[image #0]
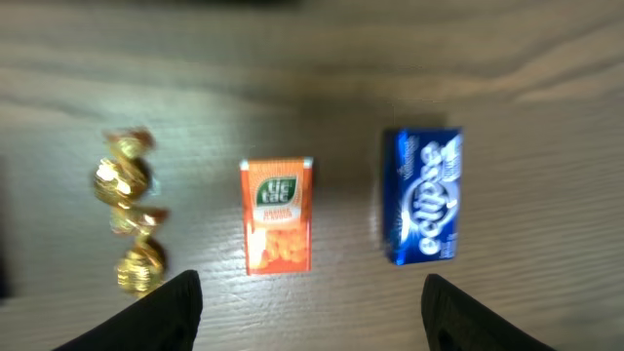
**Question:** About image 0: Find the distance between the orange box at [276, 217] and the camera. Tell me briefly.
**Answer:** About 16.6 centimetres.

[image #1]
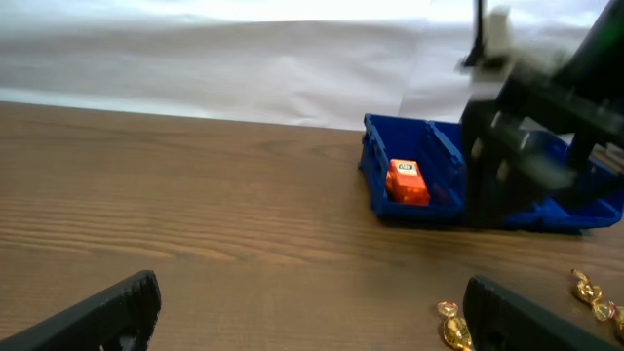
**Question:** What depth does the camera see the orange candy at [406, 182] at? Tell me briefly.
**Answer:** Somewhere near 39.1 centimetres.

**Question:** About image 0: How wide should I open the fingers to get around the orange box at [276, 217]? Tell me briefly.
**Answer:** Roughly 3.6 centimetres.

